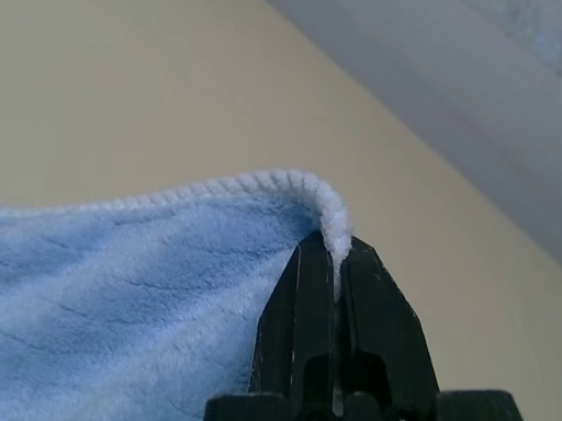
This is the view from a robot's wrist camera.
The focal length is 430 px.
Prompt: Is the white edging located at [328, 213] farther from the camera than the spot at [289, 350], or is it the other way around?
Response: white edging located at [328, 213]

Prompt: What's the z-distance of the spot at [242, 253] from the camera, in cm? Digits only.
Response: 12.9

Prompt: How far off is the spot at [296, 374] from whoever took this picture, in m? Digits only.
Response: 0.075

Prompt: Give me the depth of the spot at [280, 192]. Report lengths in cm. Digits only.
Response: 12.7

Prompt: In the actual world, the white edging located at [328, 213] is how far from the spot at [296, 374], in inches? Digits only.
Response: 1.9

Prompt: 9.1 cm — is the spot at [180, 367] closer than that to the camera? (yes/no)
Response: no

